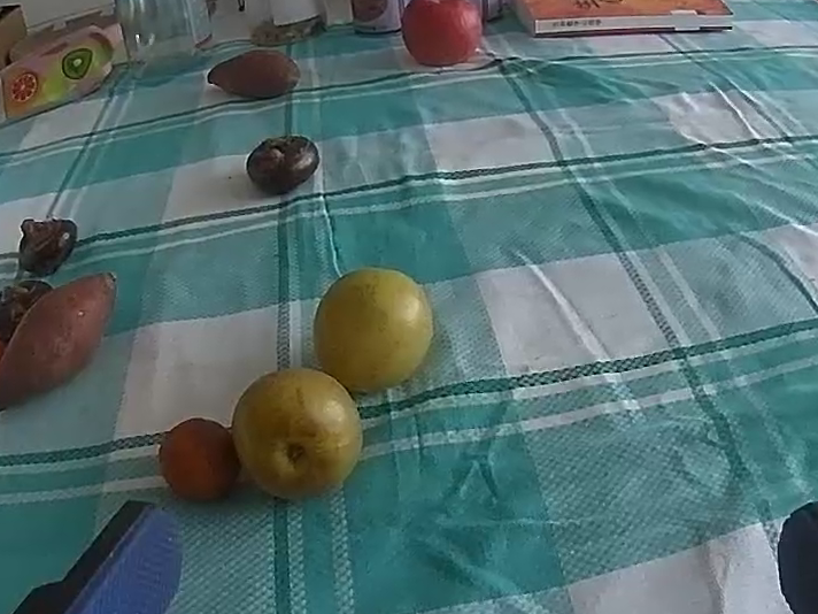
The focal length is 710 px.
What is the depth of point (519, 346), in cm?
31.4
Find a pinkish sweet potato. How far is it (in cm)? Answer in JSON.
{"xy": [53, 344], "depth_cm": 28.9}
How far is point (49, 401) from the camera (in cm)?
29.5
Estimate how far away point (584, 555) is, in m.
0.234
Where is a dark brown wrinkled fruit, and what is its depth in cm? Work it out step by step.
Pixel: (283, 162)
Edge pixels: (255, 184), (309, 140)
Apparent size = √((309 − 255)² + (184 − 140)²) = 70 px
Actual size ≈ 4.2 cm
Depth = focal length × actual size ÷ apparent size = 710 × 4.2 ÷ 70 = 42.6 cm
